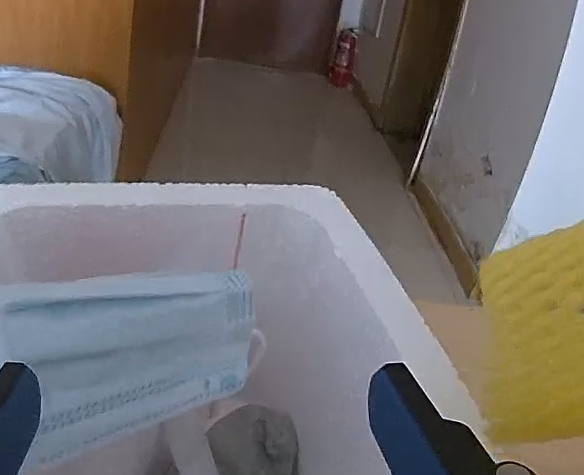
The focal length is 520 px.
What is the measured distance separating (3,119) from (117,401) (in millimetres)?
1214

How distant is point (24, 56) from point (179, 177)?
2.953 feet

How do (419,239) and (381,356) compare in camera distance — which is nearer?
(381,356)

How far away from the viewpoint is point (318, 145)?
2.674 metres

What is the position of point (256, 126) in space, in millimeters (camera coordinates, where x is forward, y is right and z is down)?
(2744, -182, -596)

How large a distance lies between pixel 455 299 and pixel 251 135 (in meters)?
1.363

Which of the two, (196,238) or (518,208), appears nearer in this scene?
(196,238)

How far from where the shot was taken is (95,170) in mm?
1317

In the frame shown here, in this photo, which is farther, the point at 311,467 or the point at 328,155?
the point at 328,155

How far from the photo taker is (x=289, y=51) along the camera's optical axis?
3.737 meters

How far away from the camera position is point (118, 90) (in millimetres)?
1400

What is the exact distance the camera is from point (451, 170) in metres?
2.047

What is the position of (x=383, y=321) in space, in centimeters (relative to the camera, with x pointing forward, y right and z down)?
(17.5, 3.2, 2.9)

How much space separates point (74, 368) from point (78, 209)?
0.091 metres

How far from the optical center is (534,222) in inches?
63.86

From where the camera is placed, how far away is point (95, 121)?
50.55 inches

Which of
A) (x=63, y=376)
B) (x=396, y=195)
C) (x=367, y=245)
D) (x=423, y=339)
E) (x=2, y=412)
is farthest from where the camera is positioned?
(x=396, y=195)

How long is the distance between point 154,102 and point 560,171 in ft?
5.044

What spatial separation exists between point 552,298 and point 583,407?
24 mm

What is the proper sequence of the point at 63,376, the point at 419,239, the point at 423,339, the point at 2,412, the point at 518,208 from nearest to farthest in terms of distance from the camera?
the point at 2,412 → the point at 63,376 → the point at 423,339 → the point at 518,208 → the point at 419,239

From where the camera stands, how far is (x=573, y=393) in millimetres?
91

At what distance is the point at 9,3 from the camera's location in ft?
3.966

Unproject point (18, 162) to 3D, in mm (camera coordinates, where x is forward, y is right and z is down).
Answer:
(980, -577, -161)
